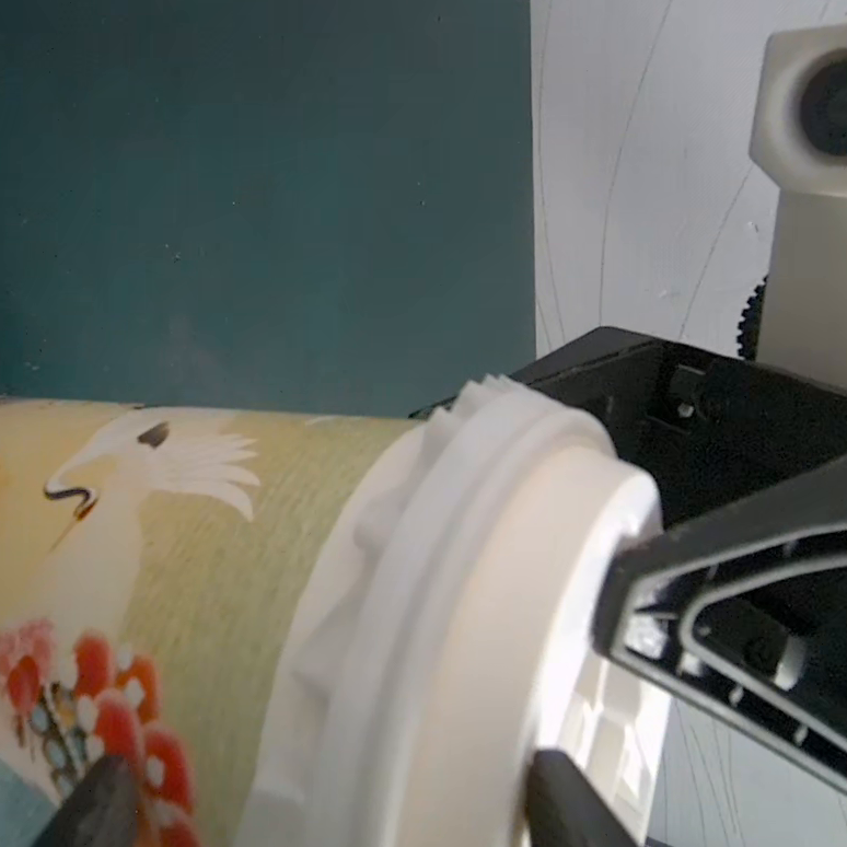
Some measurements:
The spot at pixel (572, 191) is 16 millimetres above the tabletop.
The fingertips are 150 millimetres off the tabletop.
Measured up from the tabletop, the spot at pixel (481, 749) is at 172 millimetres.
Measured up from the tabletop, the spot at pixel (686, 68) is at 96 millimetres.
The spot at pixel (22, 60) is 0 millimetres above the tabletop.
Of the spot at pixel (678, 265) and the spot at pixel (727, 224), the spot at pixel (678, 265) is lower.
